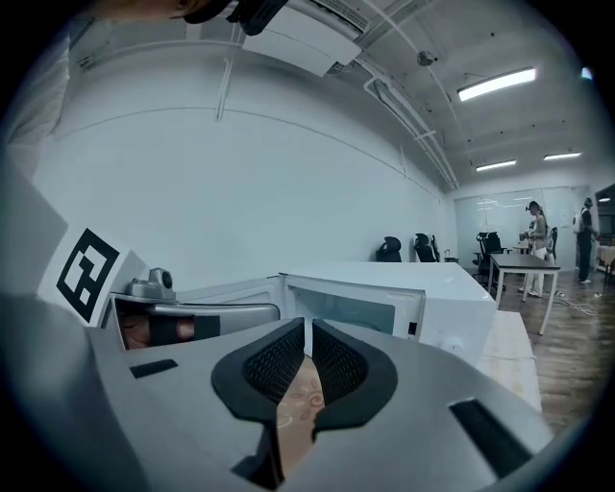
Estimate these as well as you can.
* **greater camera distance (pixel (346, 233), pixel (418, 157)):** pixel (418, 157)
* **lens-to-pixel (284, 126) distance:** 0.97 m
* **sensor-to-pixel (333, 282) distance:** 0.28 m
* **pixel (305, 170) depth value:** 1.07 m
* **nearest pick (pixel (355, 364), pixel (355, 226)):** pixel (355, 364)
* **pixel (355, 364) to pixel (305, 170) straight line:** 1.22 m
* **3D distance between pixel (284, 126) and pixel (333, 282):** 1.30 m
